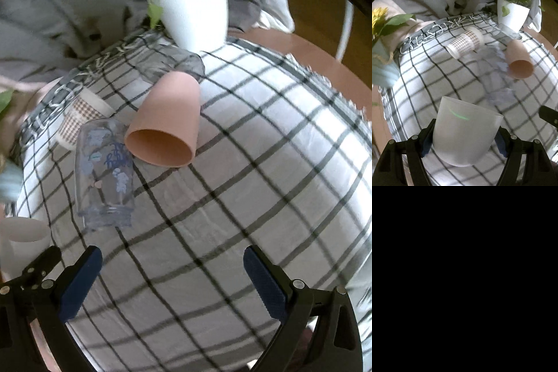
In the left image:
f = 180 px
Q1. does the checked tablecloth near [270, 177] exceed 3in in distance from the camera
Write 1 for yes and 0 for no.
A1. 1

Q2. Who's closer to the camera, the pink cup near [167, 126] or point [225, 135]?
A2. the pink cup near [167, 126]

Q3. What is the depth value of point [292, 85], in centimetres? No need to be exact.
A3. 21cm

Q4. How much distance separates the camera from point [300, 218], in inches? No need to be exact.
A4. 6in

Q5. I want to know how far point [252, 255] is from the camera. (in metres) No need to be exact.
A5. 0.09m

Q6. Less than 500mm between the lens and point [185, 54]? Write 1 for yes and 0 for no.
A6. 1

